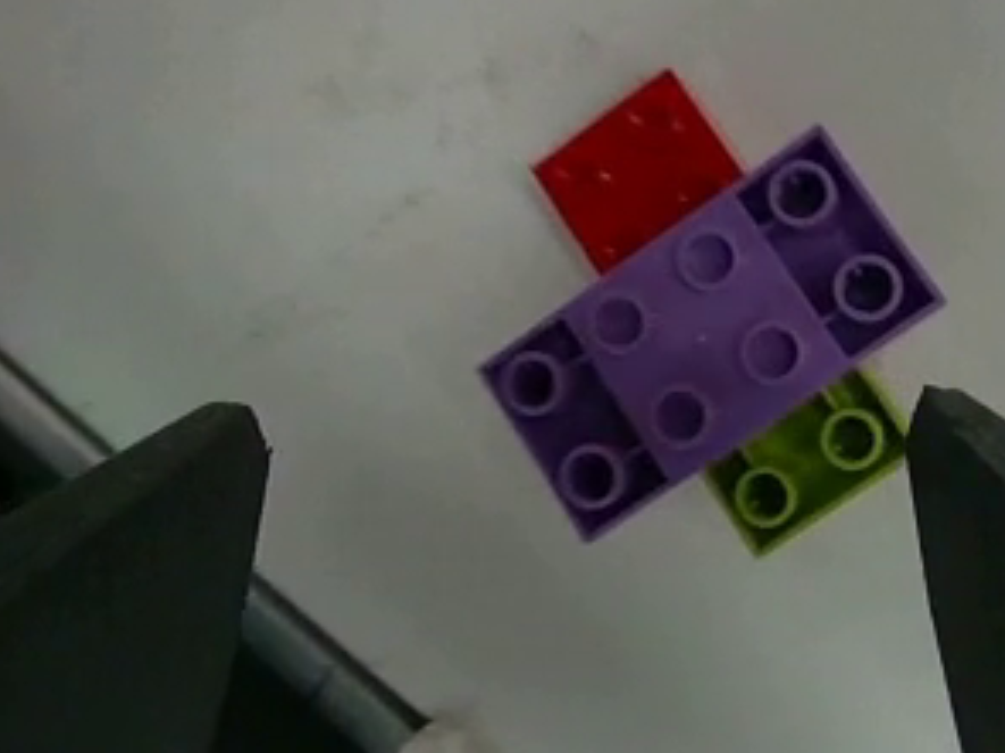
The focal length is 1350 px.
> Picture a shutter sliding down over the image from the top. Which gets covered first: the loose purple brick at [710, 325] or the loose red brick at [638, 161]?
the loose red brick
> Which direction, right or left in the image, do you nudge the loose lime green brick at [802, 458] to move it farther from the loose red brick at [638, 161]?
right
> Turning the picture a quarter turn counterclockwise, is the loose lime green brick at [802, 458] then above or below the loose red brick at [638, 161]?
above
